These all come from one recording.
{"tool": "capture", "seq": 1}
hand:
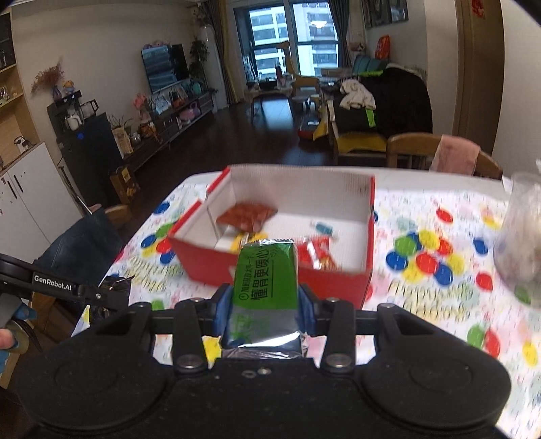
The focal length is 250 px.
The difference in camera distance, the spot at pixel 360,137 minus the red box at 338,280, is 1.57m.
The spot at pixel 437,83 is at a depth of 1.42m.
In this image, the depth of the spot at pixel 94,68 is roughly 1.86m.
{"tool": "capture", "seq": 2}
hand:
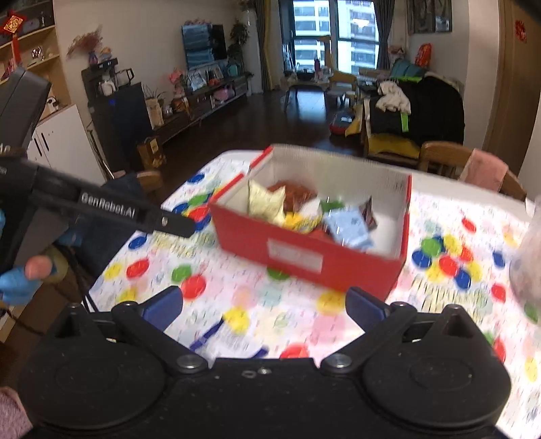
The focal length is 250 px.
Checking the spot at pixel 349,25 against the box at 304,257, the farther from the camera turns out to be the spot at pixel 349,25.
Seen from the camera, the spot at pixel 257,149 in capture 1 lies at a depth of 2.64m.
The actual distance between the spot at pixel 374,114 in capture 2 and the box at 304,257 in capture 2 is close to 1.77m.
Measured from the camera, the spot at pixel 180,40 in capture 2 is 2.56m away.
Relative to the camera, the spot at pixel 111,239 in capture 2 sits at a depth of 0.60m.
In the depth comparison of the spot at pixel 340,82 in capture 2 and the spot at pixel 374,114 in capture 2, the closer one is the spot at pixel 374,114 in capture 2.
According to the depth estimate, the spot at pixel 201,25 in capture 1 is 3.41m from the camera.
